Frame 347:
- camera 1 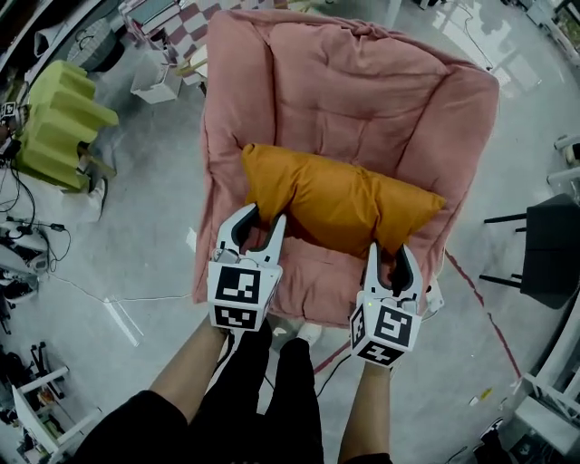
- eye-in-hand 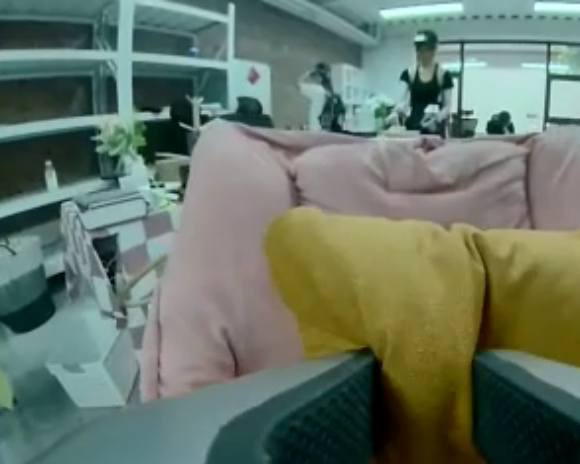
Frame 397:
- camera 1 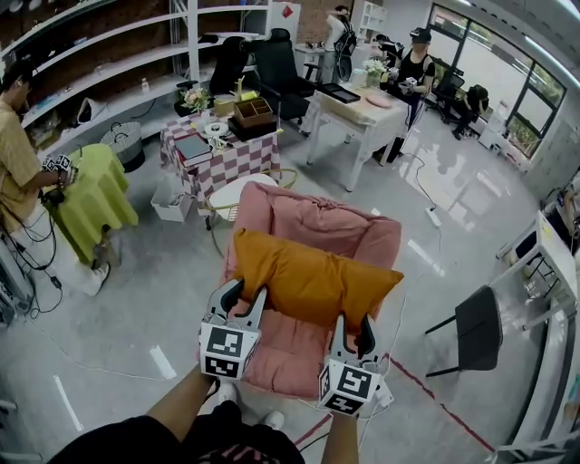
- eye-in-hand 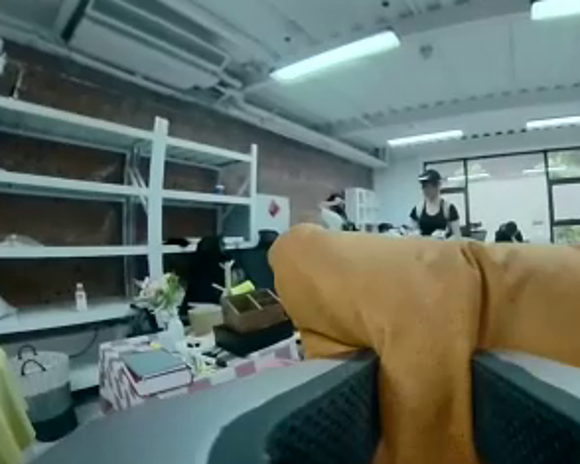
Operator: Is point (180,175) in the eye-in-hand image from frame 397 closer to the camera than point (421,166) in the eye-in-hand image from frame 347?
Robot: no
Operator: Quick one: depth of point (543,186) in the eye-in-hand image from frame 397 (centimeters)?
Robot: 367.5 cm
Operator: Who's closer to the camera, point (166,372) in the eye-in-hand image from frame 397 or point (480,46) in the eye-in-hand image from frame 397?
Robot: point (166,372) in the eye-in-hand image from frame 397
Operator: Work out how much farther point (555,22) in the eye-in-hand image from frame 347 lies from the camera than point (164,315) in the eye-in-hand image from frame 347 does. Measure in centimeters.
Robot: 251.5 cm
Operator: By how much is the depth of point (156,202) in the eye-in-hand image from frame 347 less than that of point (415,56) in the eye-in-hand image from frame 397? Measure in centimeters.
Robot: 165.8 cm
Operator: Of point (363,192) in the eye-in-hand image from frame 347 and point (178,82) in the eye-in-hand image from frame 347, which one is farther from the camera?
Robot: point (178,82) in the eye-in-hand image from frame 347
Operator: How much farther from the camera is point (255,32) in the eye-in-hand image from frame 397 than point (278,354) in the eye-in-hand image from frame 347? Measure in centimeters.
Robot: 219.3 cm
